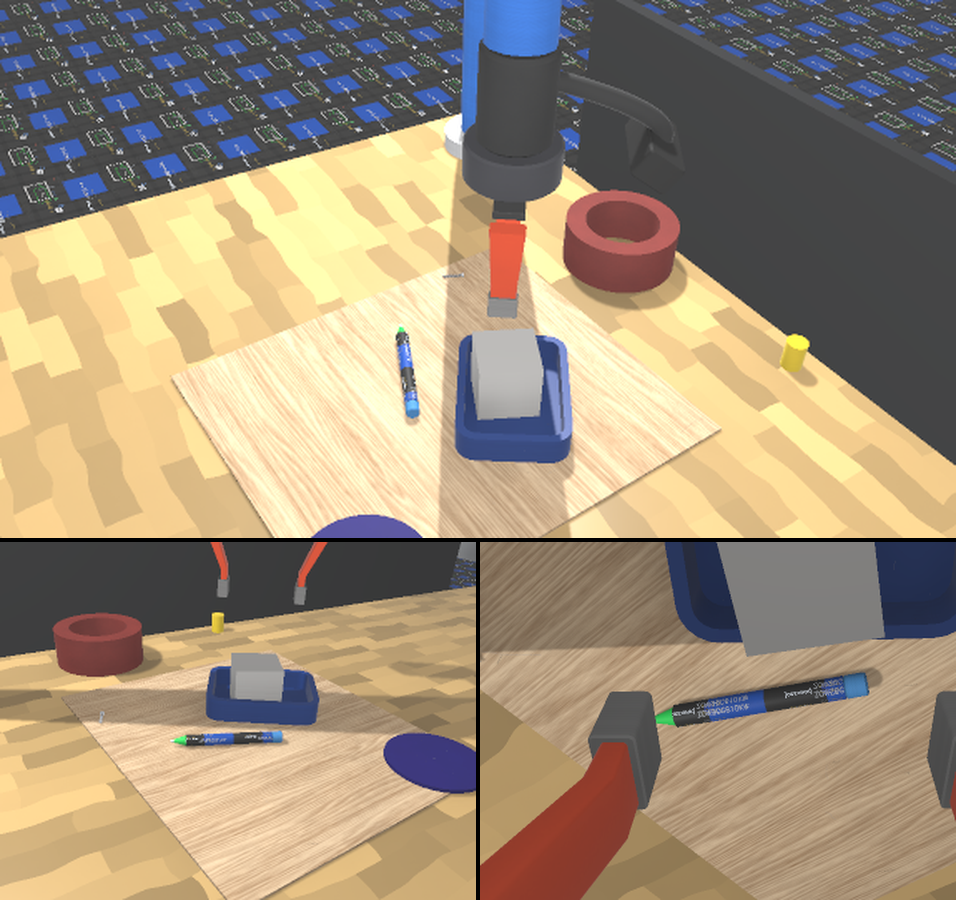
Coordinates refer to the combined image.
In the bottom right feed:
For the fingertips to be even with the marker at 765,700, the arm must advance 5 inches.
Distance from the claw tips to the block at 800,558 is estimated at 3 inches.
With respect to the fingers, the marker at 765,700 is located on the left.
